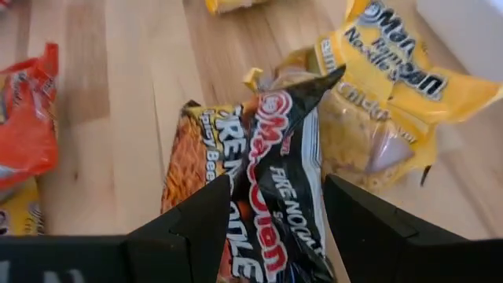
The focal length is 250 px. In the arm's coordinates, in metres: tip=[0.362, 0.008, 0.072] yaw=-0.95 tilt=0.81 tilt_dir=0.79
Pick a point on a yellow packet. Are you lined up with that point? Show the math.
Yellow packet: pixel (385, 102)
Where the gripper would land, going straight down: (281, 193)
Error right in the picture: about 0.064 m
Error up in the picture: about 0.058 m
Picture right, in the arm's axes = (cos(yaw), sin(yaw)) = (cos(-0.95), sin(-0.95)) = (0.582, -0.813)
Picture up, in the arm's axes = (-sin(yaw), cos(yaw)) = (0.813, 0.582)
Move = error right * picture right + error up * picture up = 0.064 * (0.582, -0.813) + 0.058 * (0.813, 0.582) = (0.084, -0.018) m
Target = tip + move = (0.362, 0.008) + (0.084, -0.018) = (0.446, -0.010) m
Length of the move = sqrt(0.084^2 + (-0.018)^2) = 0.086 m
Lined up (within 0.02 m)? 0.086 >= 0.02, so no
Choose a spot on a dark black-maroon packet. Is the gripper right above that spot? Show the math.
Dark black-maroon packet: pixel (279, 177)
Where the gripper would land, going straight down: (281, 193)
Error right in the picture: about -0.001 m
Error up in the picture: about 0.008 m
Picture right, in the arm's axes = (cos(yaw), sin(yaw)) = (cos(-0.95), sin(-0.95)) = (0.582, -0.813)
Picture up, in the arm's axes = (-sin(yaw), cos(yaw)) = (0.813, 0.582)
Move = error right * picture right + error up * picture up = -0.001 * (0.582, -0.813) + 0.008 * (0.813, 0.582) = (0.006, 0.005) m
Target = tip + move = (0.362, 0.008) + (0.006, 0.005) = (0.368, 0.013) m
Length of the move = sqrt(0.006^2 + 0.005^2) = 0.008 m
Lined up (within 0.02 m)? 0.008 < 0.02, so yes
